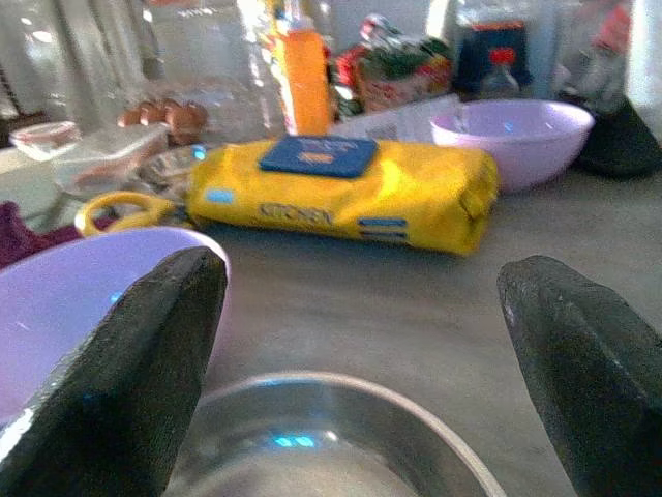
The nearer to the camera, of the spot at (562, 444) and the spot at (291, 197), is the spot at (562, 444).
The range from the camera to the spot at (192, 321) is 78 millimetres.
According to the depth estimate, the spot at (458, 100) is 461 millimetres from the camera.
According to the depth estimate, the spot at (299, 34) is 427 millimetres from the camera.
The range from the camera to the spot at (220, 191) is 338 millimetres.
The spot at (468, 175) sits 275 millimetres from the camera.
